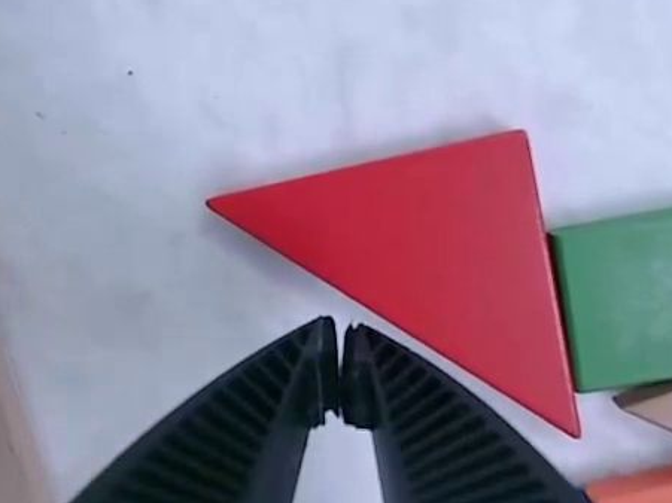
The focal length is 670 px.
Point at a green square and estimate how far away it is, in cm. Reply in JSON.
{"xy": [647, 295], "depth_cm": 15.0}
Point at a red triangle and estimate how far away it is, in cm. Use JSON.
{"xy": [428, 259], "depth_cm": 15.2}
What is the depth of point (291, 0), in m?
0.151
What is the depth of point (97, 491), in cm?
8.8
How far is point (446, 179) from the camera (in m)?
0.149
